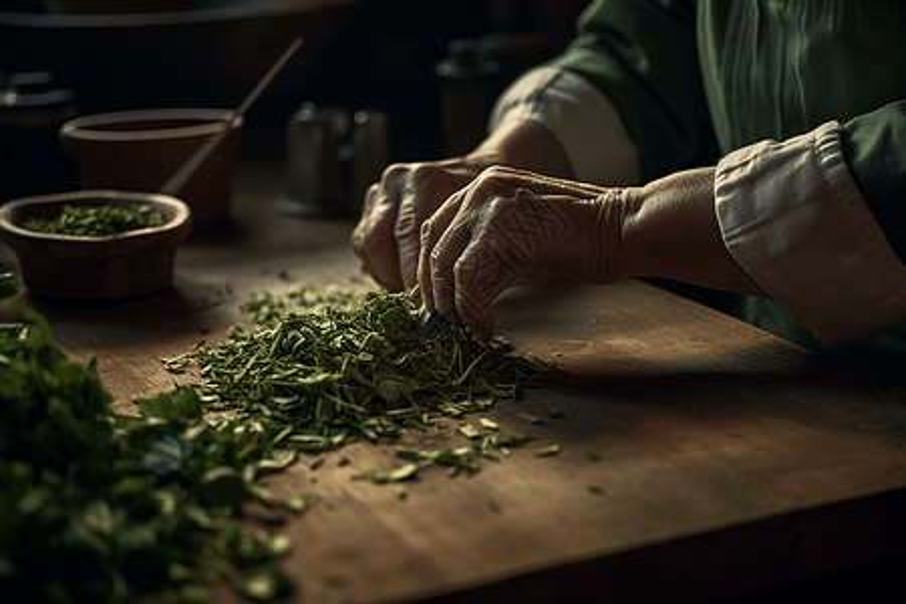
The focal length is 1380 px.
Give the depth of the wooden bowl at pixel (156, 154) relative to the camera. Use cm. 102.8 cm
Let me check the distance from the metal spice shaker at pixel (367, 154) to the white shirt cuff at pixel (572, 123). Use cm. 21.7 cm
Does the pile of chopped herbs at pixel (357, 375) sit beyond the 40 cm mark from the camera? Yes
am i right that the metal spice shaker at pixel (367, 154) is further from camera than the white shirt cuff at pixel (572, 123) Yes
